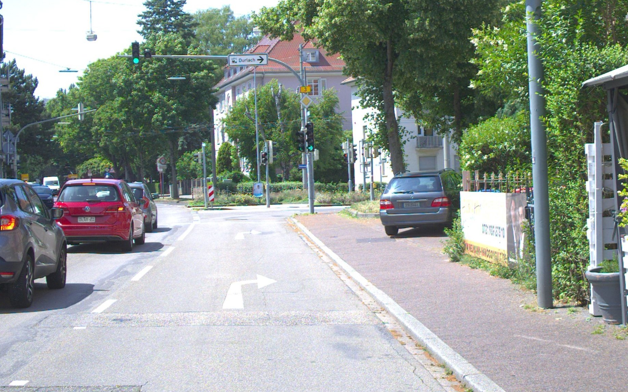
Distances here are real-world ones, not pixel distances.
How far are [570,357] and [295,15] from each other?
3032 cm

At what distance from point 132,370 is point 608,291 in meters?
4.28

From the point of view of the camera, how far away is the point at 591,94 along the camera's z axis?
11.1 metres

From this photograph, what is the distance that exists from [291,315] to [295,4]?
86.8ft

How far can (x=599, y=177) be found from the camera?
10979 mm

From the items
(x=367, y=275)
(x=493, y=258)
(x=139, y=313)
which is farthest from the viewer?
(x=367, y=275)

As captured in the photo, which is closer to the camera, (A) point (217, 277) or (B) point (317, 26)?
(A) point (217, 277)

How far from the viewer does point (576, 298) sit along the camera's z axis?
40.6 feet

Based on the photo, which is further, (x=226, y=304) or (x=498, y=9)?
(x=498, y=9)

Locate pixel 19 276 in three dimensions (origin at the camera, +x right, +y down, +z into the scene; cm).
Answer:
(-340, 93, 1357)

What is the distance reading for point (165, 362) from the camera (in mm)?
9899

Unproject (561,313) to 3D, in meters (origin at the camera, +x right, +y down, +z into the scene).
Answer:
(2.52, 1.19, 11.93)

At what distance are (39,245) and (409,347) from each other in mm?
5184

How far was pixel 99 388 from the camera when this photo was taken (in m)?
8.76

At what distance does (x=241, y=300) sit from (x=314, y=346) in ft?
14.2

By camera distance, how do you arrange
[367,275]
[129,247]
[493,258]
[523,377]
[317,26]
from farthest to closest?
[317,26] → [129,247] → [367,275] → [493,258] → [523,377]

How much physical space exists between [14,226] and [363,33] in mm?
22336

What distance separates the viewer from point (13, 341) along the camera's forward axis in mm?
11250

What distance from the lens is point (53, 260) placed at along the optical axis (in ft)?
44.6

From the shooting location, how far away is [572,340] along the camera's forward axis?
10.3 metres

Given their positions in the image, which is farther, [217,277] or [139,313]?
[217,277]

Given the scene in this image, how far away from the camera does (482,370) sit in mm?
9161

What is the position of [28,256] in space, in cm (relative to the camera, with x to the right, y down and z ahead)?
(-333, 70, 1370)
